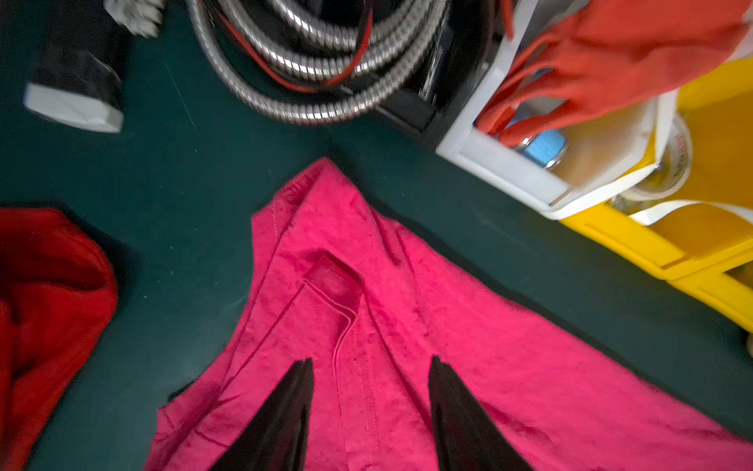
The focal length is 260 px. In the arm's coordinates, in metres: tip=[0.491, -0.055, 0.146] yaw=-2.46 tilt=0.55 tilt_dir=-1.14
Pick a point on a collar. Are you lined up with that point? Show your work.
Collar: at (329, 282)
Going straight down, the gripper lands at: (351, 308)
Offset right in the image ≈ -0.018 m
Offset up in the image ≈ 0.018 m
Image right, in the arm's axes = (cos(yaw), sin(yaw)) = (cos(-2.46), sin(-2.46)) = (-0.777, -0.630)
Image up, in the arm's axes = (-sin(yaw), cos(yaw)) = (0.630, -0.777)
Move = offset right × image right + offset up × image up = -0.018 × (-0.777, -0.630) + 0.018 × (0.630, -0.777) = (0.025, -0.003) m
Target = tip + move = (0.491, -0.055) + (0.025, -0.003) = (0.516, -0.058) m
Distance to move = √(0.025² + (-0.003)²) = 0.025 m
Lined up (within 0.02 m)? 0.025 ≥ 0.02, so no
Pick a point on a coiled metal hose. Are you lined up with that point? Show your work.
Coiled metal hose: at (317, 112)
Going straight down, the gripper lands at: (351, 308)
Offset right in the image ≈ -0.026 m
Offset up in the image ≈ 0.130 m
Image right, in the arm's axes = (cos(yaw), sin(yaw)) = (cos(-2.46), sin(-2.46)) = (-0.777, -0.630)
Image up, in the arm's axes = (-sin(yaw), cos(yaw)) = (0.630, -0.777)
Move = offset right × image right + offset up × image up = -0.026 × (-0.777, -0.630) + 0.130 × (0.630, -0.777) = (0.102, -0.085) m
Target = tip + move = (0.491, -0.055) + (0.102, -0.085) = (0.593, -0.140) m
Distance to move = √(0.102² + (-0.085)²) = 0.133 m
Lined up (within 0.02 m)? 0.133 ≥ 0.02, so no
